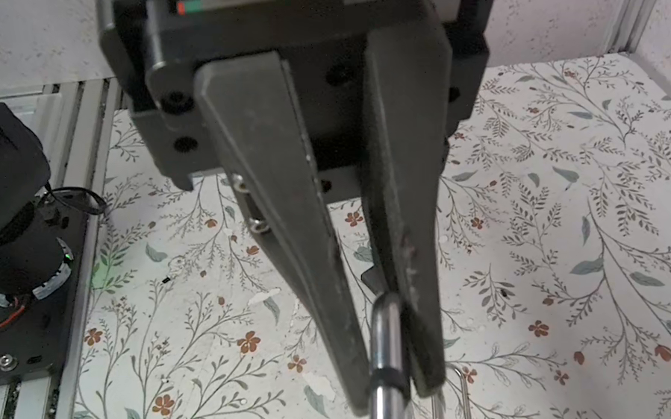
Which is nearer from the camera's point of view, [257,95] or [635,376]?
[257,95]

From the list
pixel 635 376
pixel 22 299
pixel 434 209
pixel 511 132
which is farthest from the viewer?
pixel 511 132

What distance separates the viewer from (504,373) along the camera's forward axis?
38.5 centimetres

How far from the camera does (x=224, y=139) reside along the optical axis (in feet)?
0.396

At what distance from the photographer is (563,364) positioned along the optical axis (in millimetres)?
387

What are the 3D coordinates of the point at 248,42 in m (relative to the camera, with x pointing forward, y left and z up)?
(0.127, 0.019, 0.036)

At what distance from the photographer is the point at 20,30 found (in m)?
0.677

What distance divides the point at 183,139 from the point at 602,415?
36.1 centimetres

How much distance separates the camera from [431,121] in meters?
0.126

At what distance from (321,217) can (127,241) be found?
1.446 feet

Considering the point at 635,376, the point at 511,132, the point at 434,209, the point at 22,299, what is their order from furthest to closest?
the point at 511,132, the point at 22,299, the point at 635,376, the point at 434,209

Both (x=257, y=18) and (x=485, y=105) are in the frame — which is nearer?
(x=257, y=18)

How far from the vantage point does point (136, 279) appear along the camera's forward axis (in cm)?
47.6

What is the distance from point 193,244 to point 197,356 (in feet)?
0.392

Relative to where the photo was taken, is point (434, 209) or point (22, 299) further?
point (22, 299)

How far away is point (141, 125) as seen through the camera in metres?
0.143

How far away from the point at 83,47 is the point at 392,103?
0.678m

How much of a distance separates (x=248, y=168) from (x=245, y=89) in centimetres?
1.8

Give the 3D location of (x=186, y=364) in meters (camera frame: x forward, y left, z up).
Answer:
(0.410, 0.119, -0.119)

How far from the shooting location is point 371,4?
0.440 ft

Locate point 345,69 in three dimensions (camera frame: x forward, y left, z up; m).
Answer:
(0.139, -0.003, 0.033)

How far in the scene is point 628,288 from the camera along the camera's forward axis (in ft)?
1.433

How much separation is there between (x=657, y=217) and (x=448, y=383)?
0.300 metres
